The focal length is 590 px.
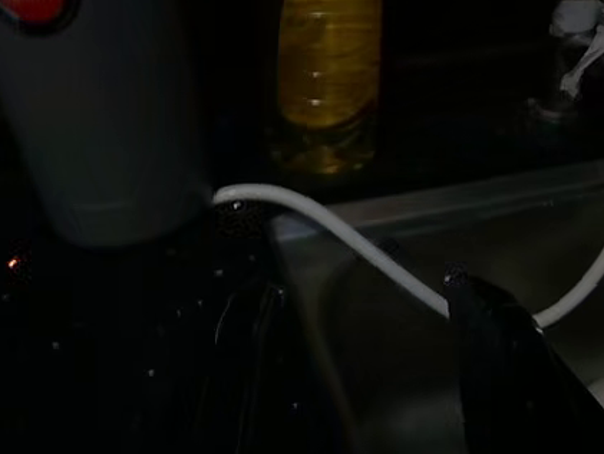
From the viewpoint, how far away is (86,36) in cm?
29.1

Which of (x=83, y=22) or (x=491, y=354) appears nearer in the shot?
(x=491, y=354)

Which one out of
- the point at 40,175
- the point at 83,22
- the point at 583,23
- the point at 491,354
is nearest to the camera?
the point at 491,354

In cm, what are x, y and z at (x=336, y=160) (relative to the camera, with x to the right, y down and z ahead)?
(2.6, -5.0, 43.6)

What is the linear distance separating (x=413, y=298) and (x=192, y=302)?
6.83 inches

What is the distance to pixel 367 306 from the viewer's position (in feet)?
1.366

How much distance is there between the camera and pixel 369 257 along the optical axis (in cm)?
40.0

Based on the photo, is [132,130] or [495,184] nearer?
[132,130]

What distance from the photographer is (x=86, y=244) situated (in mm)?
370

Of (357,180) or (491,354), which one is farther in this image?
(357,180)

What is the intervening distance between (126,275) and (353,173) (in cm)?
18.2

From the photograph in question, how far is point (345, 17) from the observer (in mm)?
390

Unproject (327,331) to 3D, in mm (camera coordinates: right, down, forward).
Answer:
(17, 67, 376)

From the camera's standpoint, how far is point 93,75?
30.4 centimetres

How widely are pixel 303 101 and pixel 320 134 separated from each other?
28mm

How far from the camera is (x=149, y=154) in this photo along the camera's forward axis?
0.343 m

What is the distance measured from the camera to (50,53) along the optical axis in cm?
29.2

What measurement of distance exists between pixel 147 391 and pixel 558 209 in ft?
1.107

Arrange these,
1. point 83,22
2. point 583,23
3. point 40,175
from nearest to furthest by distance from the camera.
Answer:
point 83,22 < point 40,175 < point 583,23

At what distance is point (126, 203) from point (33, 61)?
9.5cm

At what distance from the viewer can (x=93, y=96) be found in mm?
311

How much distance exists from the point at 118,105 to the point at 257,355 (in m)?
0.268

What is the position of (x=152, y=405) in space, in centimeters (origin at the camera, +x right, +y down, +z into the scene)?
(-6.8, 8.1, 26.8)
